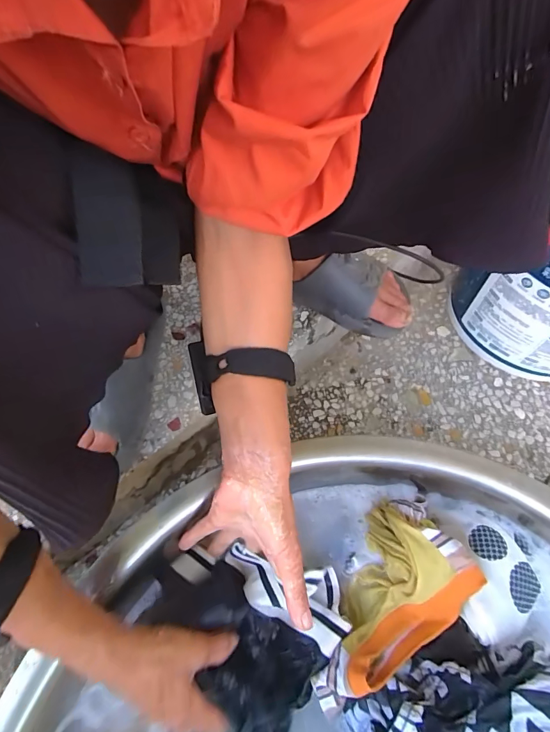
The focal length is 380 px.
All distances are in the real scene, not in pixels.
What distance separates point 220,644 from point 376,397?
386 mm

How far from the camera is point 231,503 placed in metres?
0.330

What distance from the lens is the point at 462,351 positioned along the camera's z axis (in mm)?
628

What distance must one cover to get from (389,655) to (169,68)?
0.458 meters

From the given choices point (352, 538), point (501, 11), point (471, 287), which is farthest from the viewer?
point (471, 287)

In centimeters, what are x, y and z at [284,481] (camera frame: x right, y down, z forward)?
(0.8, 9.6, 31.7)

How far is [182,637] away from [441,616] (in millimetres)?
238

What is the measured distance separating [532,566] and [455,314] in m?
0.386

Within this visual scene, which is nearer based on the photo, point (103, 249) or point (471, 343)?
point (103, 249)

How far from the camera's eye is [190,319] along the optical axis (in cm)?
54.8

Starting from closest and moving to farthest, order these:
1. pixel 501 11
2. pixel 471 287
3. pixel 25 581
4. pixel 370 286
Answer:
pixel 501 11, pixel 25 581, pixel 370 286, pixel 471 287

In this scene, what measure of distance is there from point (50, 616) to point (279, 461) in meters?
0.191

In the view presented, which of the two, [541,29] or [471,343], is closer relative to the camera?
[541,29]

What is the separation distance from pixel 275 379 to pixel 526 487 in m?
0.275

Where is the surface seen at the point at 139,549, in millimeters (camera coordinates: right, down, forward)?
(-133, 180, 375)

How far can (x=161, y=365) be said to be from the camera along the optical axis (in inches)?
20.27

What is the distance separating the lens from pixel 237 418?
0.313m

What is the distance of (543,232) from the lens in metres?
0.273

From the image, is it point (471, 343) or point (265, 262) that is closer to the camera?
point (265, 262)

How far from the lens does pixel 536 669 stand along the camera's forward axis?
320mm

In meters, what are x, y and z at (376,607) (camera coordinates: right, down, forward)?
(0.101, 0.241, 0.381)

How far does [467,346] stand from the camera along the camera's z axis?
2.065ft

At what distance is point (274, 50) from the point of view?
6.88 inches
